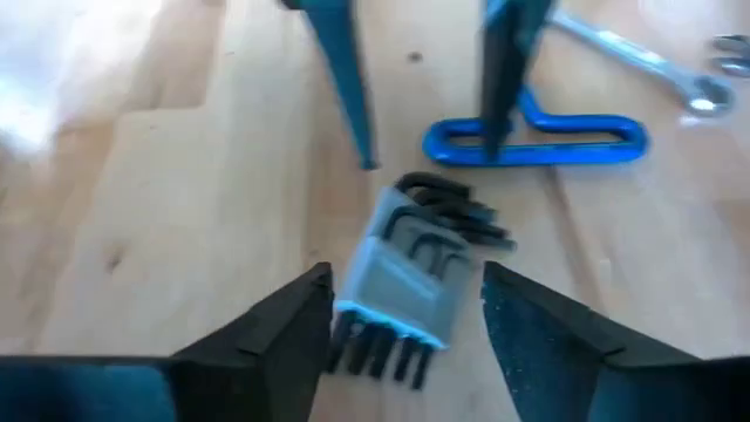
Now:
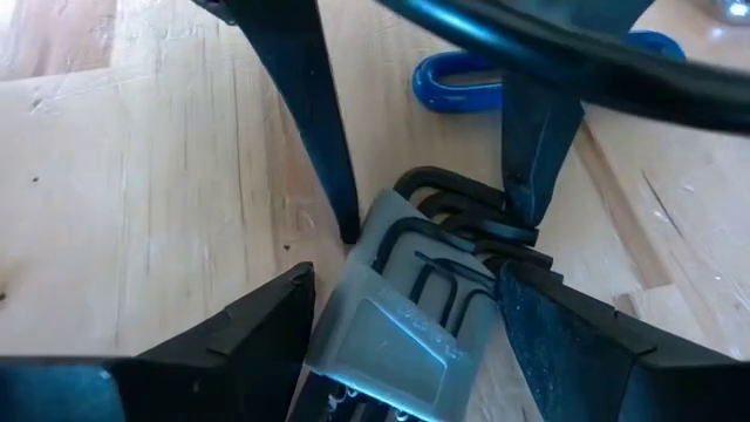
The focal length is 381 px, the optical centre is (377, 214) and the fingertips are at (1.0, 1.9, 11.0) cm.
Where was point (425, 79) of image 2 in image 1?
[431, 139]
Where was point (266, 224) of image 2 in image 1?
[301, 232]
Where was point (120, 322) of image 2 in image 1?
[195, 292]
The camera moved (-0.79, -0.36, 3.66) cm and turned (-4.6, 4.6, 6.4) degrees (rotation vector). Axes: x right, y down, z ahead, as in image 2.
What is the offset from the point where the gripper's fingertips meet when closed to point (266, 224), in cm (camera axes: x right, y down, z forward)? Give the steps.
Same point in image 1: (301, 232)
Lens distortion: small
With the camera's turn undone = (301, 232) rotated by (4.6, -4.6, -6.4) degrees = (270, 212)
Disparity in y = 212 − 224 = -12 px
Pixels from centre = 212 − 214 = -2 px
Depth = (focal length × move down − pixels from centre × move ahead) ÷ disparity = (381 × (-0.36) − (-2) × 3.66) ÷ (-12) = (-137.16 − (-7.32)) ÷ (-12) = -129.84 ÷ (-12) = 10.8 cm
Right of the camera = (x − centre x) × depth ÷ focal length = (266 − 377) × 10.8 ÷ 381 = -3.1 cm
Down from the camera = (y − centre y) × depth ÷ focal length = (224 − 214) × 10.8 ÷ 381 = 0.3 cm
Offset = (right, down, depth) − fingertips = (-3.1, 0.3, 10.8) − (1.0, 1.9, 11.0) = (-4.1, -1.6, -0.2) cm
Would closing now pinch that exact spot? maybe
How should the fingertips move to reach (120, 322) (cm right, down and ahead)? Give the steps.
Same point in image 1: (195, 292)
Lens distortion: small
With the camera's turn undone = (195, 292) rotated by (4.6, -4.6, -6.4) degrees = (168, 285)
Disparity in x = 168 − 120 = 48 px
Pixels from centre = 168 − 377 = -209 px
Depth = (focal length × move right − pixels from centre × move ahead) ÷ disparity = (381 × (-0.79) − (-209) × 3.66) ÷ 48 = (-300.99 − (-764.94)) ÷ 48 = 463.95 ÷ 48 = 9.7 cm
Right of the camera = (x − centre x) × depth ÷ focal length = (120 − 377) × 9.7 ÷ 381 = -6.5 cm
Down from the camera = (y − centre y) × depth ÷ focal length = (322 − 214) × 9.7 ÷ 381 = 2.7 cm
Offset = (right, down, depth) − fingertips = (-6.5, 2.7, 9.7) − (1.0, 1.9, 11.0) = (-7.5, 0.8, -1.3) cm
Would closing now pinch that exact spot? no
